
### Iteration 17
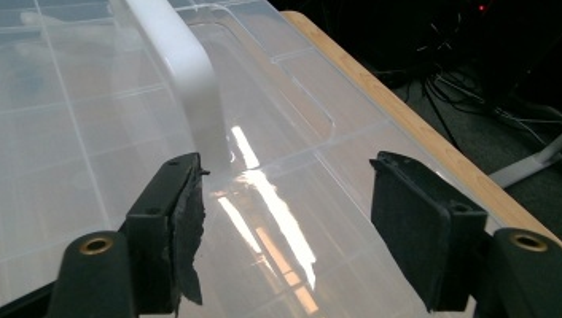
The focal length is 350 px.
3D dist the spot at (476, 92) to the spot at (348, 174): 5.4 ft
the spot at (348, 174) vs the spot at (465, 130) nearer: the spot at (348, 174)
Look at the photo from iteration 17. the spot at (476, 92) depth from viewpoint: 5.7 ft

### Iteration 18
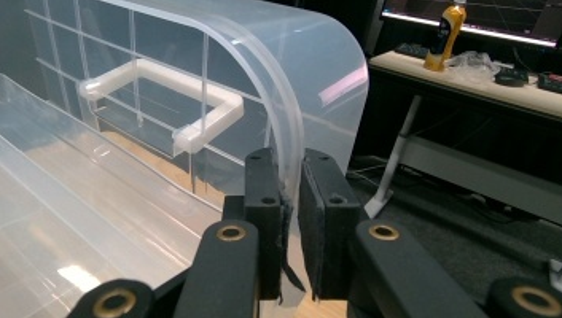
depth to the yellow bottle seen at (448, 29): 3.6 ft
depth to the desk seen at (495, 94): 3.2 ft
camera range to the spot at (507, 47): 4.2 ft
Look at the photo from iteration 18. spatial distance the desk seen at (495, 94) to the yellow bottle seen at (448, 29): 0.9 ft

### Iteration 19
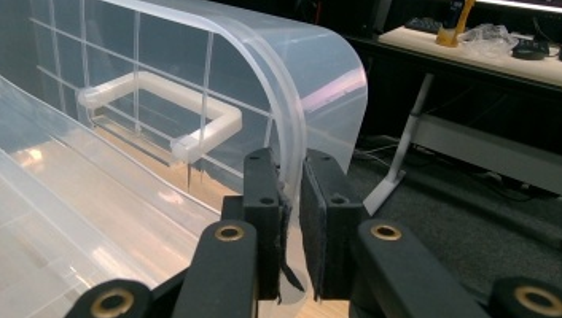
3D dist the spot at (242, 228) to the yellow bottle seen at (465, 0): 3.9 ft

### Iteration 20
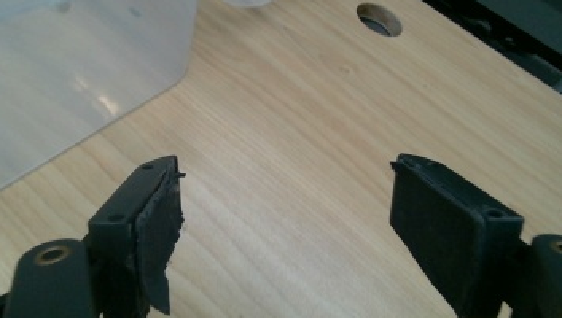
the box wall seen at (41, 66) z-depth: 0.4 ft
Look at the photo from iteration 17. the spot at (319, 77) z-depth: 1.6 ft
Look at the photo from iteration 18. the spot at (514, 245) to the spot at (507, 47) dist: 3.0 ft
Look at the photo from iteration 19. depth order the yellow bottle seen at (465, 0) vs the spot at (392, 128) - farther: the spot at (392, 128)
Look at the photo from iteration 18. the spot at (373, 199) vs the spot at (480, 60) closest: the spot at (480, 60)
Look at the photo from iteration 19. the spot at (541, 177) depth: 4.5 ft
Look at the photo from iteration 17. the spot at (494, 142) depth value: 5.1 ft
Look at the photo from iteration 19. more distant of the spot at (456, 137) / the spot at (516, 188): the spot at (516, 188)
